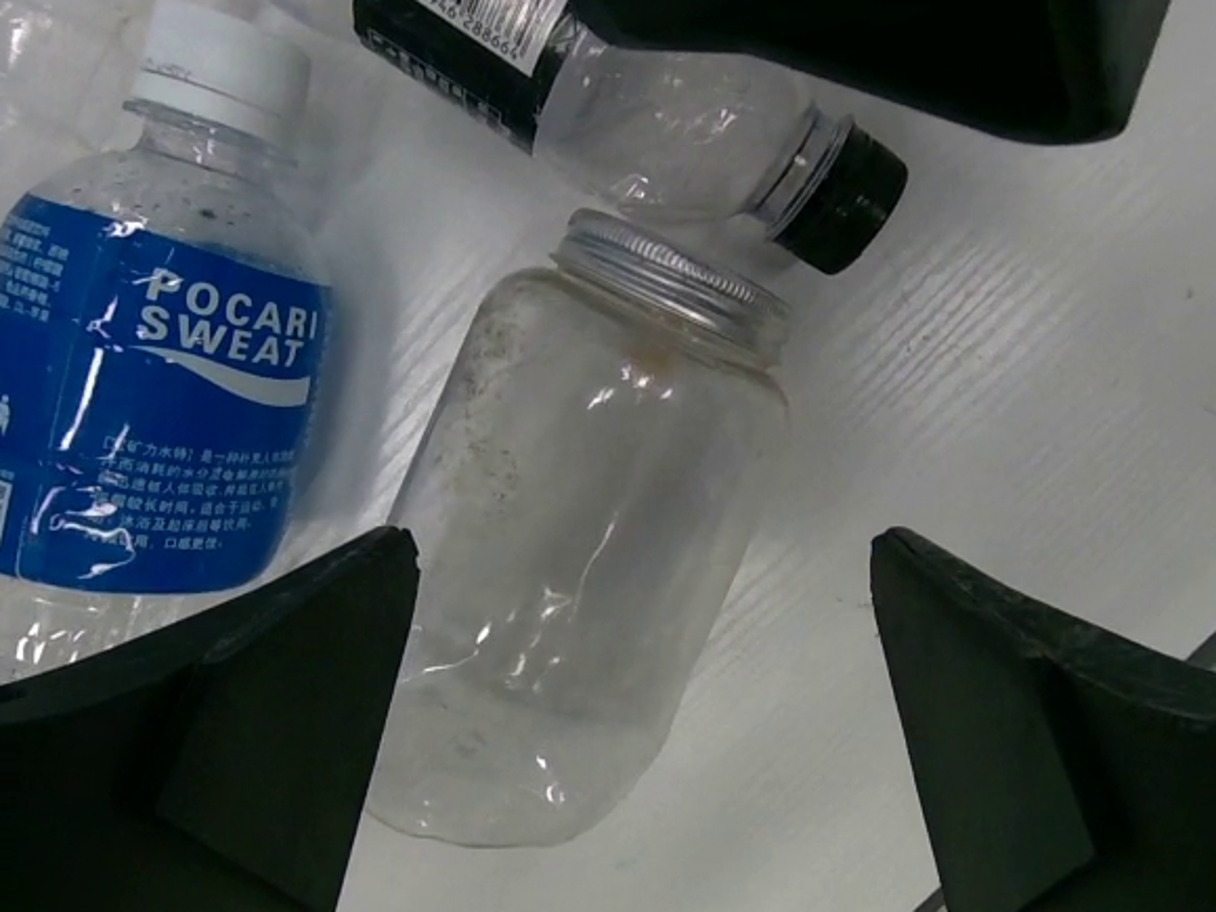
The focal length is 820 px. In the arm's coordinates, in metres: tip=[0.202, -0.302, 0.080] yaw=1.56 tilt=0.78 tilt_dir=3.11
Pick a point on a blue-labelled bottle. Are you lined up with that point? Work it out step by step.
Blue-labelled bottle: pixel (170, 409)
Going straight down, the gripper lands at: (645, 525)
Error right in the image: about -0.089 m
Error up in the image: about 0.024 m
Image right, in the arm's axes = (cos(yaw), sin(yaw)) = (cos(1.56), sin(1.56)) = (0.011, 1.000)
Image up, in the arm's axes = (-sin(yaw), cos(yaw)) = (-1.000, 0.011)
Move = error right * image right + error up * image up = -0.089 * (0.011, 1.000) + 0.024 * (-1.000, 0.011) = (-0.025, -0.089) m
Goal = tip + move = (0.202, -0.302) + (-0.025, -0.089) = (0.177, -0.391) m
Length of the move = sqrt((-0.025)^2 + (-0.089)^2) = 0.092 m
Lined up (within 0.02 m)? 0.092 >= 0.02, so no
